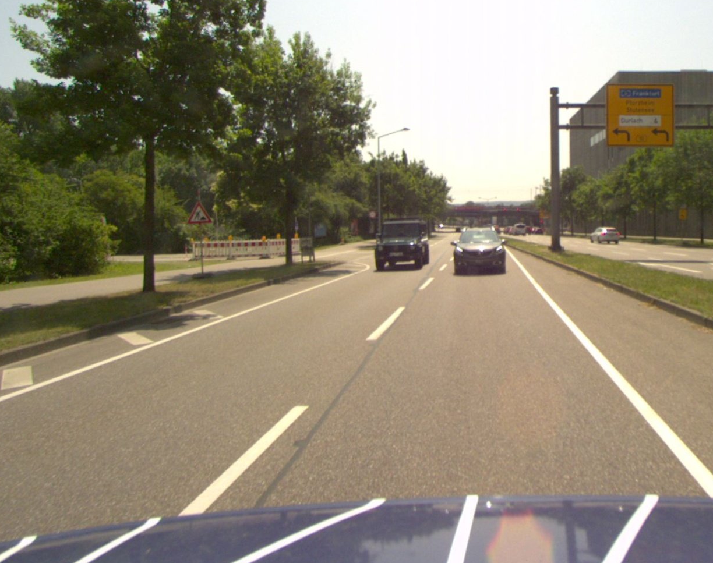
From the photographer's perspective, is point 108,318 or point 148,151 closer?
point 108,318

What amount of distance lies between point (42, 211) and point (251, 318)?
622 inches

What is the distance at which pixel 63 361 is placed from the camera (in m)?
8.47

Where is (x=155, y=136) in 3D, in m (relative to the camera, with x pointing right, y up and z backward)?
(-4.25, 3.28, -12.85)

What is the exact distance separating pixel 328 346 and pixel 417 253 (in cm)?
1257

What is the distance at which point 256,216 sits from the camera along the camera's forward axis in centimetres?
5319

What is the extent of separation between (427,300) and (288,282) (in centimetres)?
683

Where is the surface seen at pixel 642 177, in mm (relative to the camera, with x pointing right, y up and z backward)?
(27167, 9647, -45144)

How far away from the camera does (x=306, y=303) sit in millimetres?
12944

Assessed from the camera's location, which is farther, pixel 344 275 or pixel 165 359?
pixel 344 275

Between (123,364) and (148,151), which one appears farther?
(148,151)

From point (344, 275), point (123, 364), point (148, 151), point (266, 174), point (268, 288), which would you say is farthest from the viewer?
point (266, 174)

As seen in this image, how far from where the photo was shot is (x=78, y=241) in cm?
2331

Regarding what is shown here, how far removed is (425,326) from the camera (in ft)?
29.3

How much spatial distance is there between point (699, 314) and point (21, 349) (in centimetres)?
980

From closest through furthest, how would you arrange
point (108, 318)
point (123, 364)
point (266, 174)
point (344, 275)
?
1. point (123, 364)
2. point (108, 318)
3. point (344, 275)
4. point (266, 174)

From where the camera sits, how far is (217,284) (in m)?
17.7

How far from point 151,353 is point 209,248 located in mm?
28415

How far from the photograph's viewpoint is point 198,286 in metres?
17.1

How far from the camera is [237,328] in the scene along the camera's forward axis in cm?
1009

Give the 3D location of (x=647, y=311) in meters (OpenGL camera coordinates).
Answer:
(5.16, -0.58, -8.59)

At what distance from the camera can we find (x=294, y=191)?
20.2 meters

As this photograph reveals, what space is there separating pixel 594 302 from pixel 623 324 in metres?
2.40
